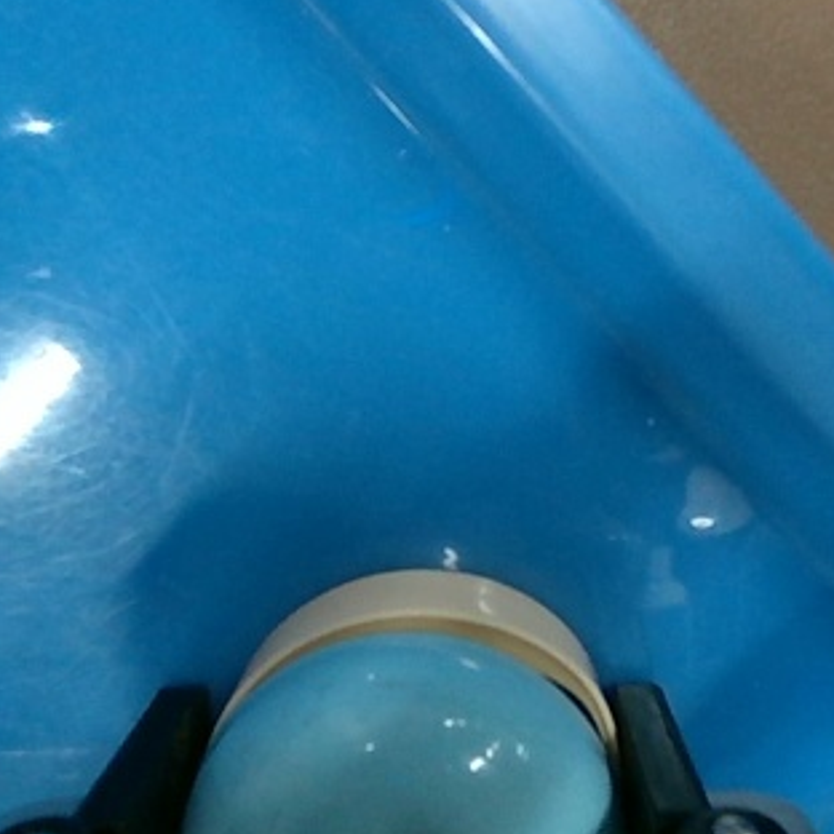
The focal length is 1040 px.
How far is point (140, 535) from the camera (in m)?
0.15
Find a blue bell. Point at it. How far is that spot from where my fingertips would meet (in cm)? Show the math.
Where the fingertips would meet: pixel (408, 728), depth ≈ 16.4 cm
Blue bell: pixel (407, 819), depth ≈ 12.0 cm
Ahead = object depth − fingertip depth = 12.0 − 16.4 = -4.4 cm
Right of the fingertips ≈ 0.3 cm
Down from the fingertips ≈ -0.5 cm
Total distance = √(ahead² + right² + down²) = √((-4.4)² + 0.3² + (-0.5)²) = 4.4 cm
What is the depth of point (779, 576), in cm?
14.8
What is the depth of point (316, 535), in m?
0.15
